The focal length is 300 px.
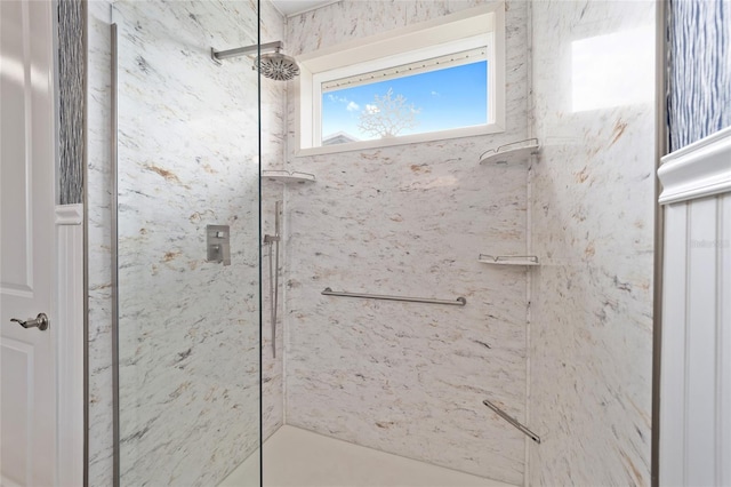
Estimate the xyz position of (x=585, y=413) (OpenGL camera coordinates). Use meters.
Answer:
(0.60, -0.46, -0.82)

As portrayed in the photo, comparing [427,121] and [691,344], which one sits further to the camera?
[427,121]

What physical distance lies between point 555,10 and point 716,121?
101 cm

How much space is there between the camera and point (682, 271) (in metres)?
0.46

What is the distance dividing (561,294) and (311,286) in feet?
4.35

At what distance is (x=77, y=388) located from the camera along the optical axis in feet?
3.36

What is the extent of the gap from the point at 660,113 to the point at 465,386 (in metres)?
1.43

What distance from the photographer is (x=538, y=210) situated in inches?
52.8

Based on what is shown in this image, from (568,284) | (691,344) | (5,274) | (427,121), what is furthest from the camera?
(427,121)

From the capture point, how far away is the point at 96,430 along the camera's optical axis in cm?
103

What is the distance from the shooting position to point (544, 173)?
1.26m

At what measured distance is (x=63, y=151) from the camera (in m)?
1.04

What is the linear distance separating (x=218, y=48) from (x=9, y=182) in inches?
38.1

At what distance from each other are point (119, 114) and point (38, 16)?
0.46 m

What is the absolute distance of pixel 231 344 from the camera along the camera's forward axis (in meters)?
1.03

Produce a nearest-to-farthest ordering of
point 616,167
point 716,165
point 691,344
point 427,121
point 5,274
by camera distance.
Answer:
point 716,165 → point 691,344 → point 616,167 → point 5,274 → point 427,121

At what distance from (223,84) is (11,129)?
0.84 meters

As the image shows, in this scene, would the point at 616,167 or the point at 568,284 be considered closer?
the point at 616,167

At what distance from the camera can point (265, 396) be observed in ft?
5.99

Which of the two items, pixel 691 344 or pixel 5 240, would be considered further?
pixel 5 240

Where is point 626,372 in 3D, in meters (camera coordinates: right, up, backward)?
(0.54, -0.26, -0.62)

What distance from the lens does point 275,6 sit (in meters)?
1.85

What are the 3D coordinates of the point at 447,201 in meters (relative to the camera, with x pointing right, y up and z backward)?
(0.43, 0.22, -1.60)
